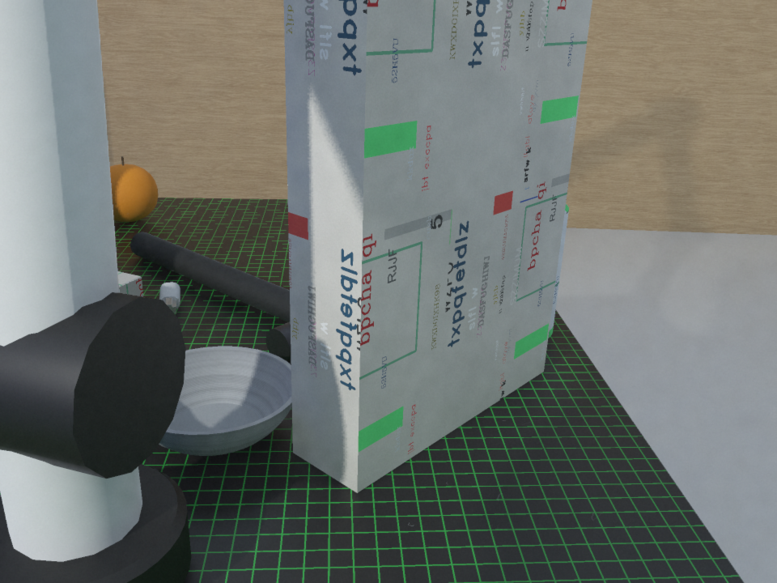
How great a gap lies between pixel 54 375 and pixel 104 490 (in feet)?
0.226

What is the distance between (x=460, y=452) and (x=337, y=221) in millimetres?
173

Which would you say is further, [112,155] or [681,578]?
[112,155]

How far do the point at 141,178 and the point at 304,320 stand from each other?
1.660 ft

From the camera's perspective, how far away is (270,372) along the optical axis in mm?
477

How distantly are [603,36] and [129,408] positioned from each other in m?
2.961

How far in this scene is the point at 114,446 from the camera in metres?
0.279

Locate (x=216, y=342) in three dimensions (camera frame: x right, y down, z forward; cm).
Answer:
(-13.4, 4.0, 56.6)

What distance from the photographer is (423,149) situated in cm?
36.0

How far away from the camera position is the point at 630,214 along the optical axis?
3158 millimetres

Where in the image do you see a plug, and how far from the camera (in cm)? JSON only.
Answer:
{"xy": [171, 295], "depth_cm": 61.4}

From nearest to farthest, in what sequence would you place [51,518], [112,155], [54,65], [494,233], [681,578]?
[54,65] → [51,518] → [681,578] → [494,233] → [112,155]

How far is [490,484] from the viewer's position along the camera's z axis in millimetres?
414

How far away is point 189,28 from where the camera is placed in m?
2.884

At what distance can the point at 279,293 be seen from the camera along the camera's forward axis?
23.58 inches

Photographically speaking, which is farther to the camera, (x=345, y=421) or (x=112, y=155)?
(x=112, y=155)

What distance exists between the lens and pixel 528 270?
1.566ft

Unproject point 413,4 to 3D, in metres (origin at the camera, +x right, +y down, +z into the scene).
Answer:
(0.011, -0.129, 0.326)
